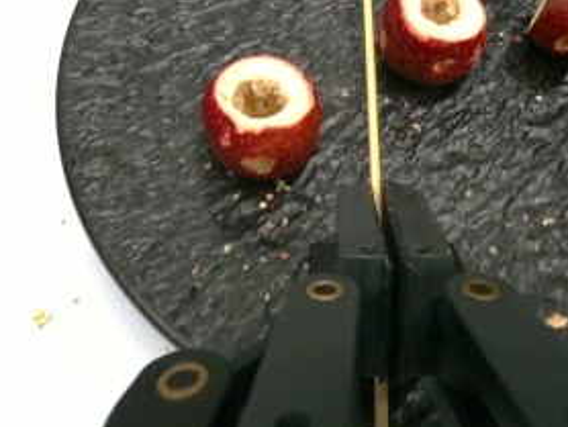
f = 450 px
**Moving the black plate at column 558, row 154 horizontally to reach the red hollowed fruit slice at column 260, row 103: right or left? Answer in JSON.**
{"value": "left"}

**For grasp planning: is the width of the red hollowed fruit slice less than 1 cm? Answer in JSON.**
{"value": false}

